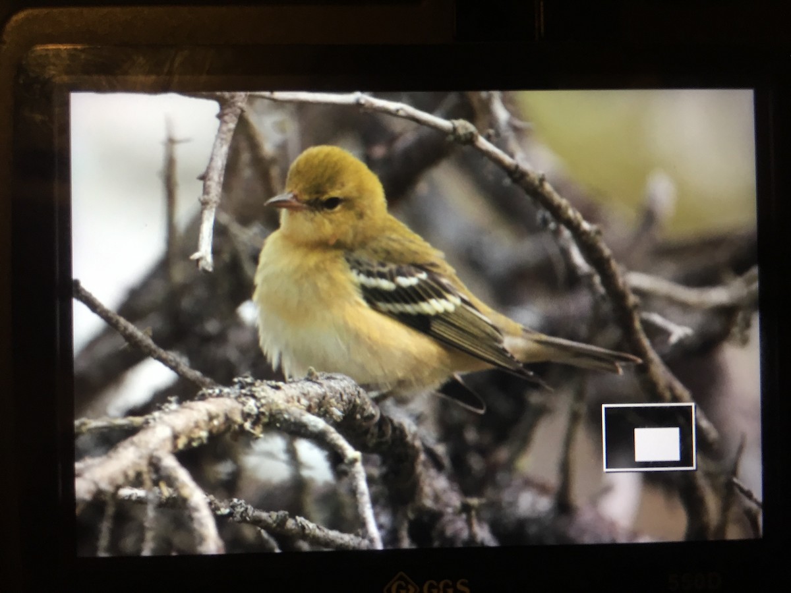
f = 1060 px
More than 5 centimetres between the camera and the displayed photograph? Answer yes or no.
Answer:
yes
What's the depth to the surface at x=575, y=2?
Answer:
9.7 centimetres
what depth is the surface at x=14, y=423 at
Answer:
9.5 centimetres
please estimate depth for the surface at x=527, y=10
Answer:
9.7 centimetres
